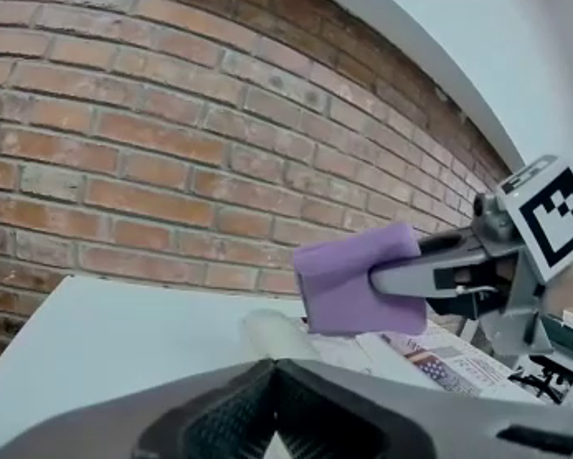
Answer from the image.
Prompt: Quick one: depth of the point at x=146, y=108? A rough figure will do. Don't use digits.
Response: Thirty-seven centimetres.

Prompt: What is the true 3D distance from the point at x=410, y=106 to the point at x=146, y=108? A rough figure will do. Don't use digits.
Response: Sixty-seven centimetres.

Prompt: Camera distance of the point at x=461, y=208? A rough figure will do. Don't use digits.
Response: Eighty-seven centimetres.

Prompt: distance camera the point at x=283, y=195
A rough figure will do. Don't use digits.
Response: Fifty-two centimetres.

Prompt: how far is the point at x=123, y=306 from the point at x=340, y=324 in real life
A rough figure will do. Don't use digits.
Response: Thirty-three centimetres.

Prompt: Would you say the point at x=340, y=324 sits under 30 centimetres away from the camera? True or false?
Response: True.

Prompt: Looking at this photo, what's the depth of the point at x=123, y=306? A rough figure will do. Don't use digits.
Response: Thirty-four centimetres.

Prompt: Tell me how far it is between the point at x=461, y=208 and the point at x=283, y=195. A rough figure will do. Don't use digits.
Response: Seventy-seven centimetres.

